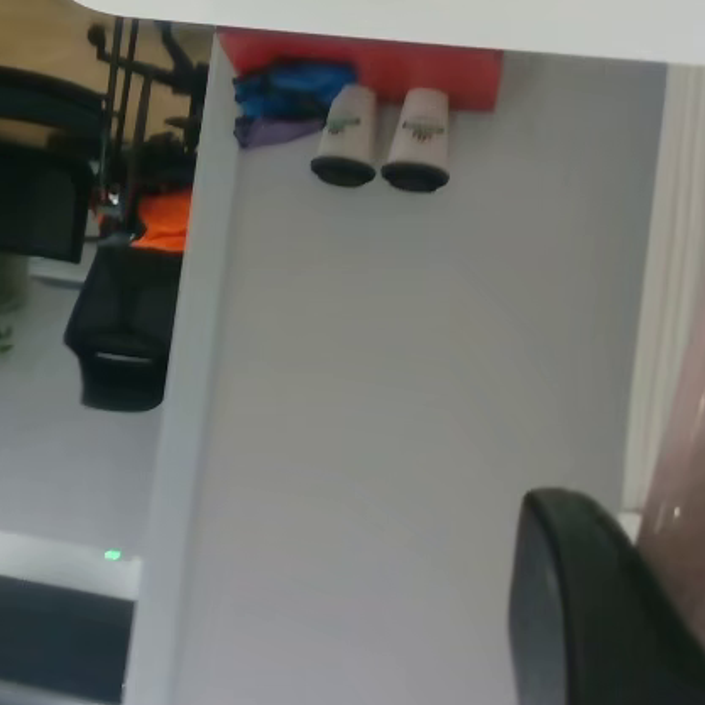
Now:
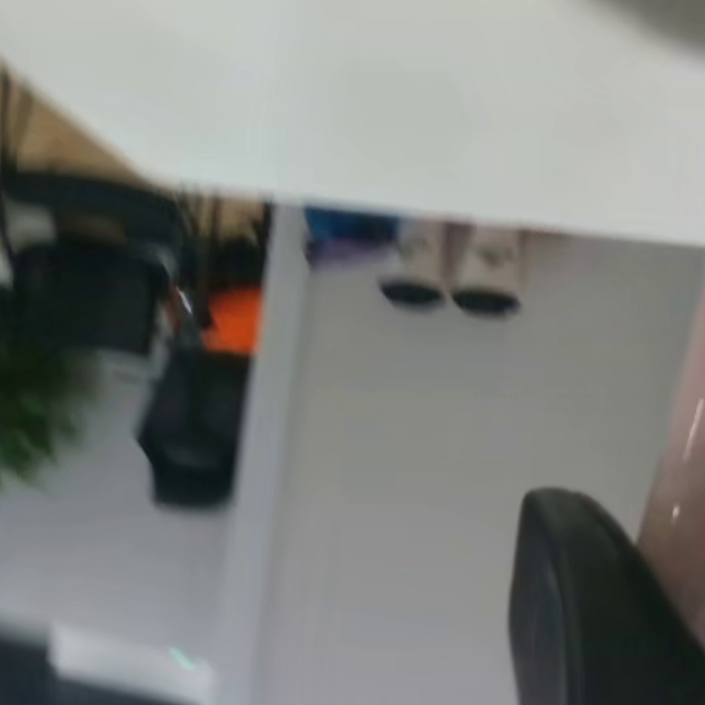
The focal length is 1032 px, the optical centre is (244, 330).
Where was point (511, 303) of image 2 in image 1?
[440, 176]
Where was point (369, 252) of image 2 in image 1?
[300, 133]
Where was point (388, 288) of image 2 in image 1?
[318, 166]
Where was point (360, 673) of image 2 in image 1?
[295, 542]
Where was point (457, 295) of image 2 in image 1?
[387, 171]
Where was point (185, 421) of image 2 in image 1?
[115, 323]
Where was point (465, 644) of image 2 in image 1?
[395, 511]
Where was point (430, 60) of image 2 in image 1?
out of view
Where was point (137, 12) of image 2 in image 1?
out of view
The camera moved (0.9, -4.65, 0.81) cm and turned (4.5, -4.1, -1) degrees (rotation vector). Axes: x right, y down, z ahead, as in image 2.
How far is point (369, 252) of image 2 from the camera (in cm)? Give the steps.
In image 1: (300, 133)
Lens distortion: small
Corrected for the turn = (300, 133) rotated by (-4.5, 4.1, 1) degrees = (376, 217)
Disparity in y = 217 - 252 = -35 px
Pixels from centre = 217 - 330 = -113 px
Depth = (focal length * move down - pixels from centre * move ahead) / disparity = (1032 * (-4.65) - (-113) * 0.81) / (-35) = (-4798.8 - (-91.53)) / (-35) = -4707.27 / (-35) = 134.5 cm
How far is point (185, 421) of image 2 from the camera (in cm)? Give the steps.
In image 1: (115, 323)
Lens distortion: small
Corrected for the turn = (115, 323) rotated by (-4.5, 4.1, 1) degrees = (189, 402)
Disparity in y = 402 - 421 = -19 px
Pixels from centre = 402 - 330 = 72 px
Depth = (focal length * move down - pixels from centre * move ahead) / disparity = (1032 * (-4.65) - 72 * 0.81) / (-19) = (-4798.8 - 58.32) / (-19) = -4857.12 / (-19) = 255.6 cm
